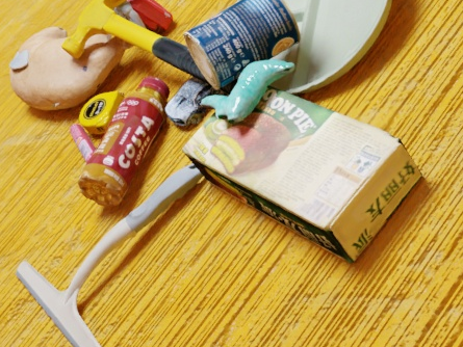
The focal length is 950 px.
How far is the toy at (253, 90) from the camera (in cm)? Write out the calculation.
Opposite edges: (218, 118), (291, 62)
Physical size ≈ 9.8 cm
Apparent size = √((291 − 218)² + (118 − 62)²) = 92 px
Distance from the camera = focal length × physical size ÷ apparent size = 950 × 9.8 ÷ 92 = 101.2 cm
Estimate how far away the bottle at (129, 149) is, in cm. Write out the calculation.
Opposite edges: (159, 78), (94, 201)
Physical size ≈ 16.8 cm
Apparent size = √((159 − 94)² + (201 − 78)²) = 139 px
Distance from the camera = focal length × physical size ÷ apparent size = 950 × 16.8 ÷ 139 = 114.8 cm
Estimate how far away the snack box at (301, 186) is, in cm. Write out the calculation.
Opposite edges: (210, 112), (390, 216)
Physical size ≈ 21.1 cm
Apparent size = √((390 − 210)² + (216 − 112)²) = 208 px
Distance from the camera = focal length × physical size ÷ apparent size = 950 × 21.1 ÷ 208 = 96.4 cm
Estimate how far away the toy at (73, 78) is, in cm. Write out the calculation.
Opposite edges: (9, 64), (118, 64)
Physical size ≈ 15.1 cm
Apparent size = 118 − 9 = 109 px
Distance from the camera = focal length × physical size ÷ apparent size = 950 × 15.1 ÷ 109 = 131.6 cm
